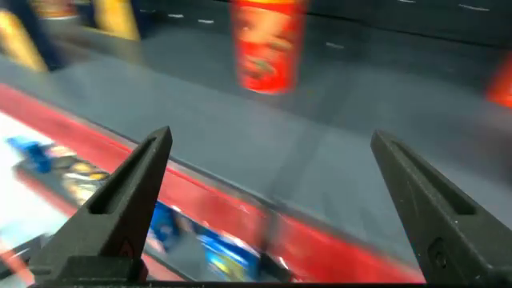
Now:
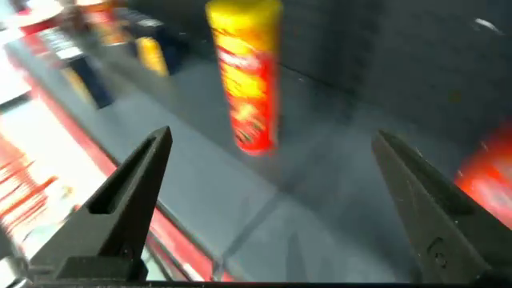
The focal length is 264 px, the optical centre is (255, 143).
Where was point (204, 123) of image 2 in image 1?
[196, 76]
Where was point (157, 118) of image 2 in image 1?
[133, 77]
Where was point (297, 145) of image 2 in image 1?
[315, 83]
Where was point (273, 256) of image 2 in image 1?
[338, 185]
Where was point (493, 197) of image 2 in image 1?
out of view
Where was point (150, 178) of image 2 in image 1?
on the gripper
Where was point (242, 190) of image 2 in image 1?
[269, 127]
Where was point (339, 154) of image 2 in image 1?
[364, 86]
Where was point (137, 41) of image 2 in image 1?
[97, 2]
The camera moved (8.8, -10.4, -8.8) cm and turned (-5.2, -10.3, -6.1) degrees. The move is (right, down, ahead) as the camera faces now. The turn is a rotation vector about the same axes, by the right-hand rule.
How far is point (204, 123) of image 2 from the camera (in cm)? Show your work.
Match in image 1: (196, 76)
Lens distortion: small
Corrected for the turn = (196, 76) rotated by (5.2, 10.3, 6.1) degrees = (252, 48)
Parallax in y = 48 - 123 = -75 px
Pixels from centre = 48 - 143 = -95 px
Depth = (focal length * move down - pixels from centre * move ahead) / parallax = (264 * (-10.4) - (-95) * (-8.8)) / (-75) = (-2745.6 - 836) / (-75) = -3581.6 / (-75) = 47.8 cm
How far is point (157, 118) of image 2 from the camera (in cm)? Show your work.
Match in image 1: (133, 77)
Lens distortion: small
Corrected for the turn = (133, 77) rotated by (5.2, 10.3, 6.1) degrees = (193, 46)
Parallax in y = 46 - 118 = -72 px
Pixels from centre = 46 - 143 = -97 px
Depth = (focal length * move down - pixels from centre * move ahead) / parallax = (264 * (-10.4) - (-97) * (-8.8)) / (-72) = (-2745.6 - 853.6) / (-72) = -3599.2 / (-72) = 50.0 cm
